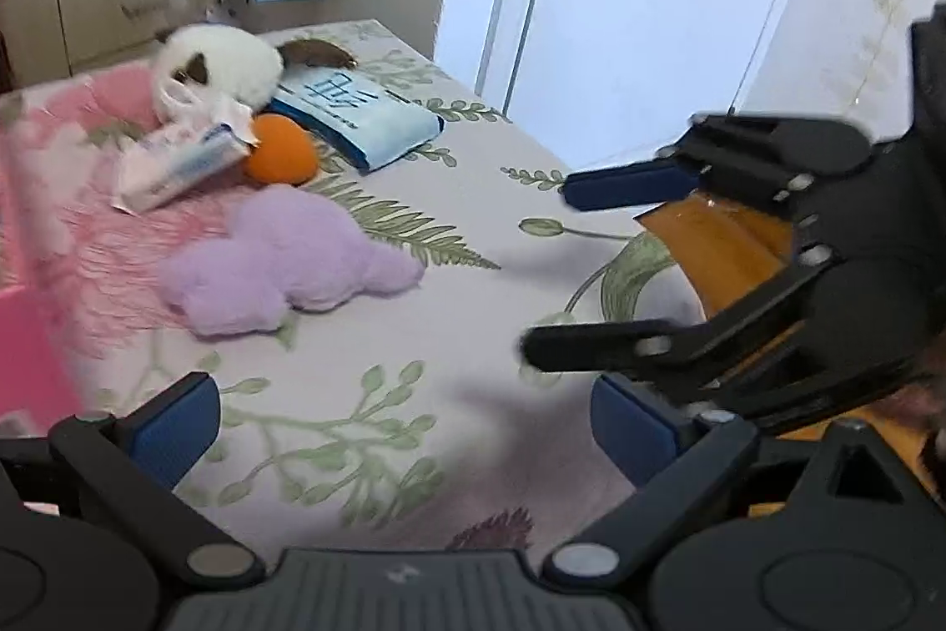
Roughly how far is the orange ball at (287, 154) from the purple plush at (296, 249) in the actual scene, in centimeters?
8.0 cm
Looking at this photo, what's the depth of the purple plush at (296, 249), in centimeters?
29.2 cm
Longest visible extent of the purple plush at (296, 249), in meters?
0.103 m
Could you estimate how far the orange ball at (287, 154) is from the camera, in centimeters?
35.1 cm
